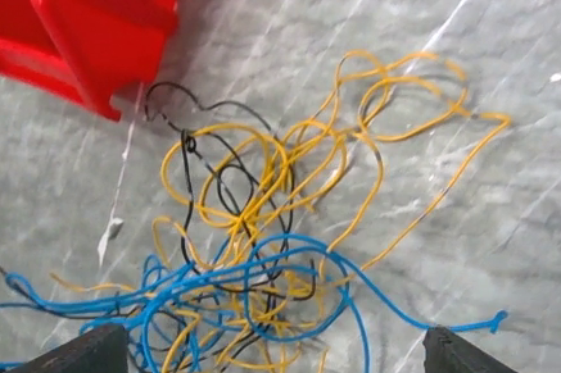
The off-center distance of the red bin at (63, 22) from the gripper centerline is 9.7 centimeters to the left.
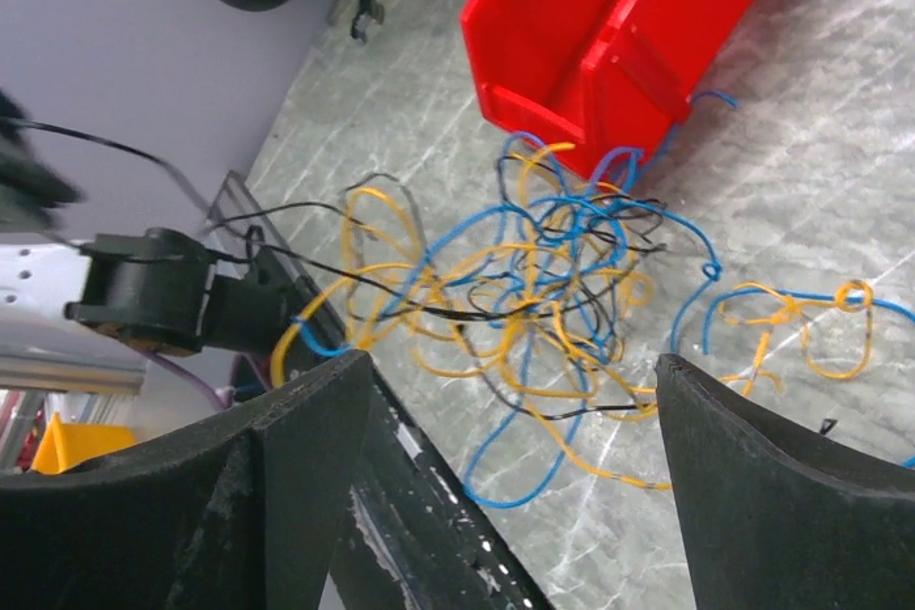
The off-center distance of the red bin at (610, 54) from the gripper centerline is 3.8 centimeters to the right.
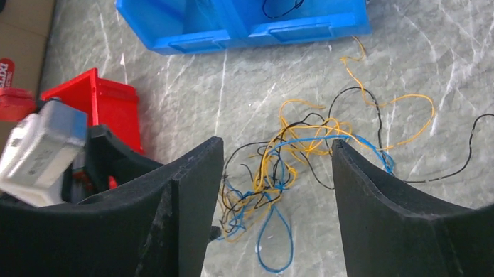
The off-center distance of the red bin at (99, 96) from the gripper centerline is 25.9 centimeters to the left.
